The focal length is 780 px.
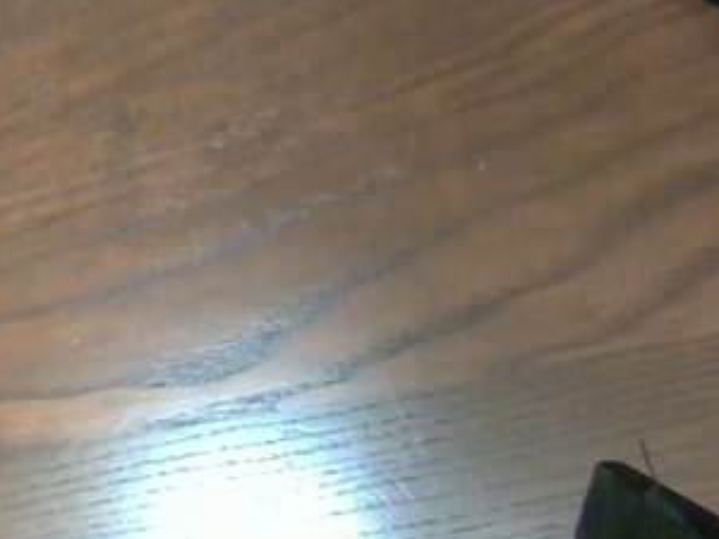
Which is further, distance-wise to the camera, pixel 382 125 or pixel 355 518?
pixel 355 518

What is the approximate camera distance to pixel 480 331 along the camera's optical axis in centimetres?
24.5

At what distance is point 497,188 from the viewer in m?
0.237

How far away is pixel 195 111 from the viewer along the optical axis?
0.776 feet

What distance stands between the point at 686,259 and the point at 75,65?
0.189 meters

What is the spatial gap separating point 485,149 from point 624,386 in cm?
7.9

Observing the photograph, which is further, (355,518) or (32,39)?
(355,518)

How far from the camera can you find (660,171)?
234mm

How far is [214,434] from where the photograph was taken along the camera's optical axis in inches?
10.04

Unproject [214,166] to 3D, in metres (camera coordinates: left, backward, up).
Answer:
(0.045, -0.239, 0.032)

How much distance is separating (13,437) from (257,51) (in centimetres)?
15.8

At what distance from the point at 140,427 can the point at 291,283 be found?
0.072 meters

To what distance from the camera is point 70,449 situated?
259 millimetres

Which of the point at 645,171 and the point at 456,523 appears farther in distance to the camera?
the point at 456,523

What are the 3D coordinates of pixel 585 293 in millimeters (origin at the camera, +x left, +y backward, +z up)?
(-63, -241, -7)

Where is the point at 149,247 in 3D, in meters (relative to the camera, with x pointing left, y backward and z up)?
(0.068, -0.245, 0.007)

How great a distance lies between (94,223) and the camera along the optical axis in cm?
24.4

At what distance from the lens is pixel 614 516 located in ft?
0.321

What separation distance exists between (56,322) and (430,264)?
0.407 ft

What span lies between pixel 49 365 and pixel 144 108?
0.309ft

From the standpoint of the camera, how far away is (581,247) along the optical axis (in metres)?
0.239
